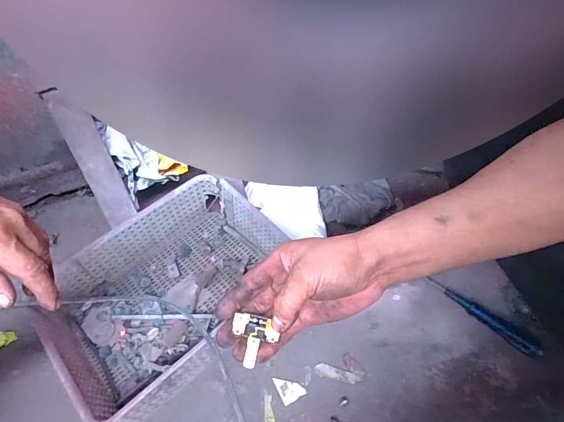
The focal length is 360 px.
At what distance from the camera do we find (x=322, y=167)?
79.6cm

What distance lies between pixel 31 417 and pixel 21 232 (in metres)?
0.366

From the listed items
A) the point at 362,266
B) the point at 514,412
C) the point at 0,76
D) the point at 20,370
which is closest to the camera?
the point at 362,266

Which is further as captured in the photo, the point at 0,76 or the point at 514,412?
the point at 0,76

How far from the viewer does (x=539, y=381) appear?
1.635ft

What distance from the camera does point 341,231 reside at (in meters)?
0.689

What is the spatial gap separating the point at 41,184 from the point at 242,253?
1.669ft

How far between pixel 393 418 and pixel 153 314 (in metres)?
0.392

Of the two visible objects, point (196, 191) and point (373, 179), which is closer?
point (196, 191)

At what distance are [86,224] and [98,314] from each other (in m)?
0.249

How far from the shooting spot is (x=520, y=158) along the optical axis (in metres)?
0.302

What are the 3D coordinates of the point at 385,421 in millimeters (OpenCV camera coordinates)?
(139, 285, 486)

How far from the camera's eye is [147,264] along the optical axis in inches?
25.93

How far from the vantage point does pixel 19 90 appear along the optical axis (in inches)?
28.91

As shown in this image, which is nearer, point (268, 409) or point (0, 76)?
point (268, 409)

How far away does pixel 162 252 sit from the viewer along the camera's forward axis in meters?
0.672

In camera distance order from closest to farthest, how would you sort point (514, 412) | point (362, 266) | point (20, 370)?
1. point (362, 266)
2. point (514, 412)
3. point (20, 370)

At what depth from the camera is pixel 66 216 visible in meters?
0.781

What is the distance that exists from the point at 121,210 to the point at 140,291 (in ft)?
0.478

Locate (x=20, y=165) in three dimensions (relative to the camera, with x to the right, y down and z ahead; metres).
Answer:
(-0.591, -0.102, 0.813)

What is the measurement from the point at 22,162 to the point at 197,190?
453 mm

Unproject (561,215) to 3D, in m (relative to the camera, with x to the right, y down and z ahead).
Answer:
(0.221, 0.004, 0.284)

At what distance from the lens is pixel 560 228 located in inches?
11.38
